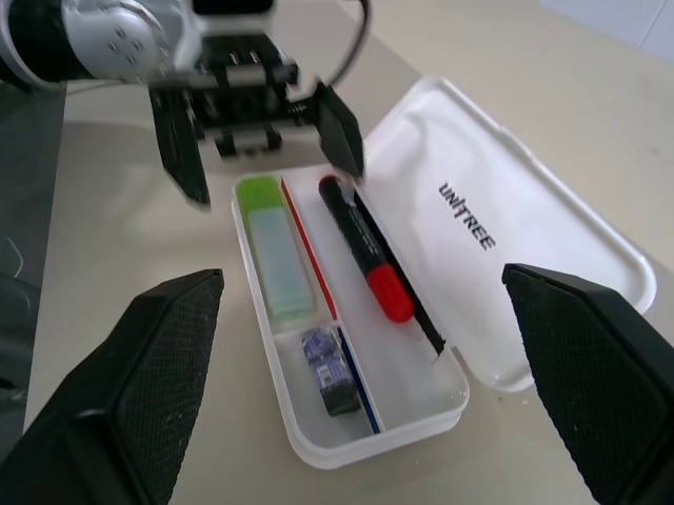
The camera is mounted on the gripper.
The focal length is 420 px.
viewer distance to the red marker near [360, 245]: 10 inches.
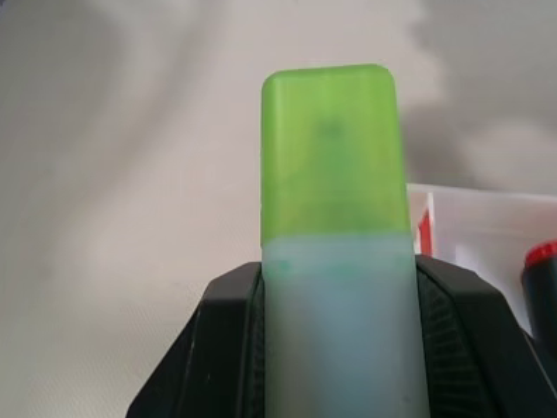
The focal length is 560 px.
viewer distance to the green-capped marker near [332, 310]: 3 inches.
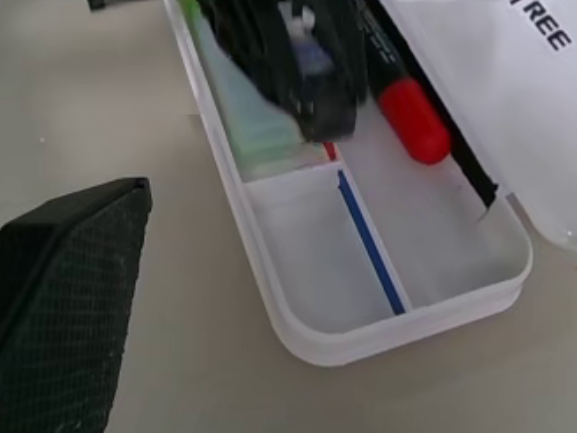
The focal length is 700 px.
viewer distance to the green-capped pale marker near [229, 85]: 10 inches.
